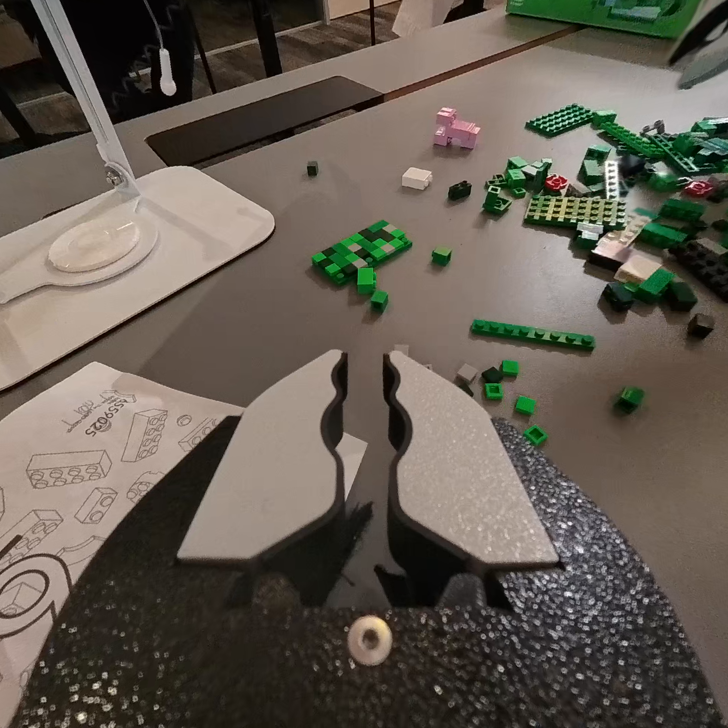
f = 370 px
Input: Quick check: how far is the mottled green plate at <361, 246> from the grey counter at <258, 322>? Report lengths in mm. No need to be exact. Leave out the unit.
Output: 90
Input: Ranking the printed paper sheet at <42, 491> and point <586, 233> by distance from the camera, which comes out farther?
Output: point <586, 233>
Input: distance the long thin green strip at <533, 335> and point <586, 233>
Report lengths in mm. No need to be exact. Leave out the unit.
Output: 99
